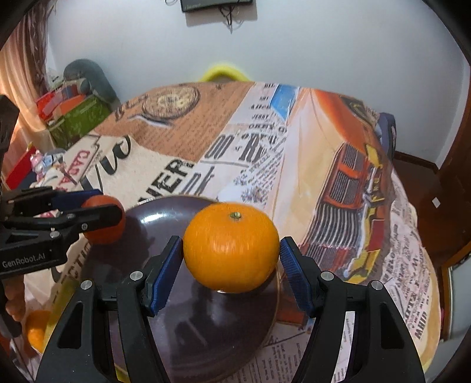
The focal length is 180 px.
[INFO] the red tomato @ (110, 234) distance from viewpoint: 0.128m.
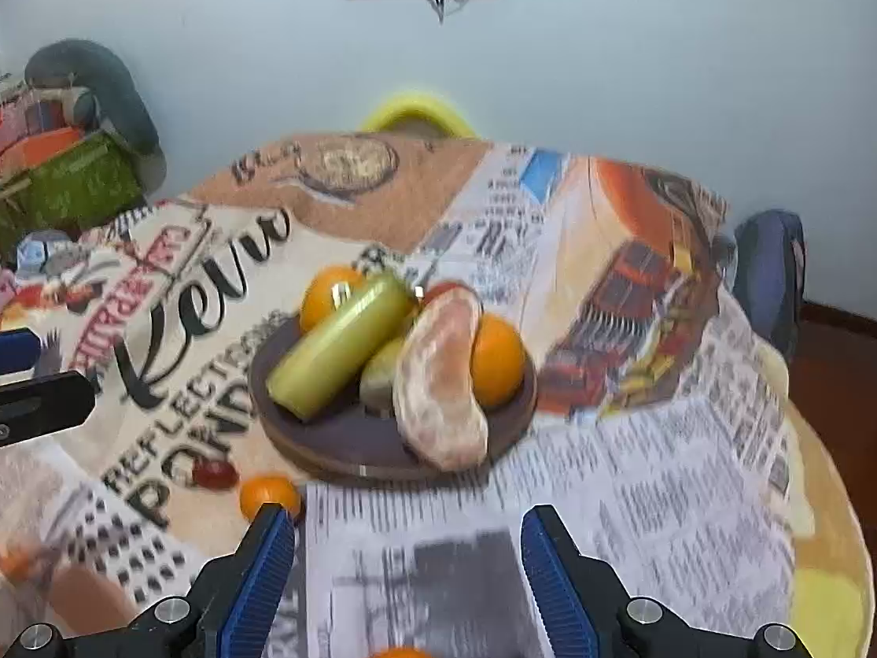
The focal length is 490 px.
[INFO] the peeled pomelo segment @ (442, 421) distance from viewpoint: 0.255m.
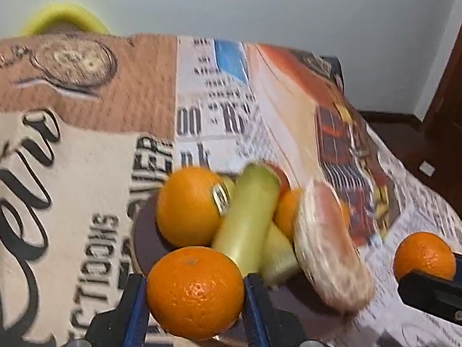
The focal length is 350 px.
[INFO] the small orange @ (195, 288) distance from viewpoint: 0.104m.
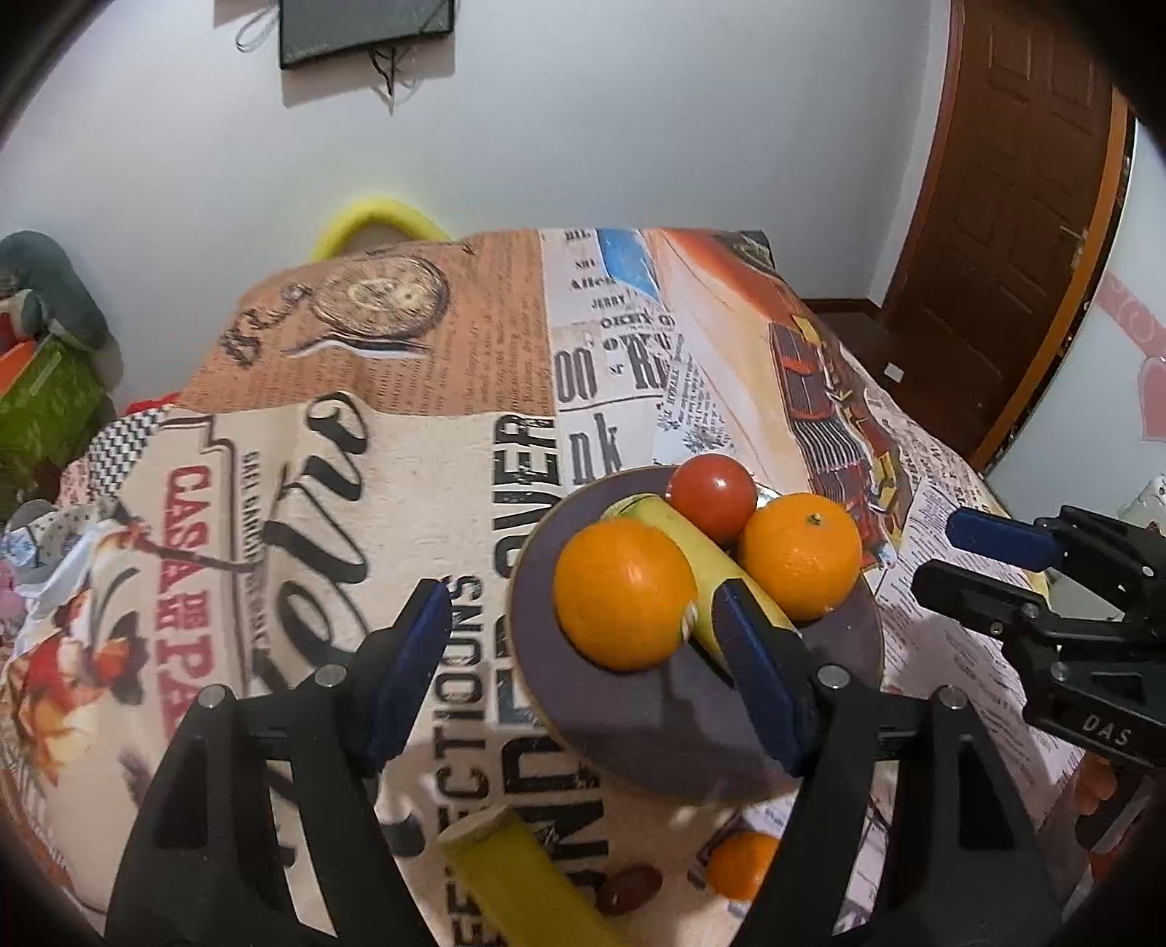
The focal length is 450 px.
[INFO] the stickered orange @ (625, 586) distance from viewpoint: 0.164m.
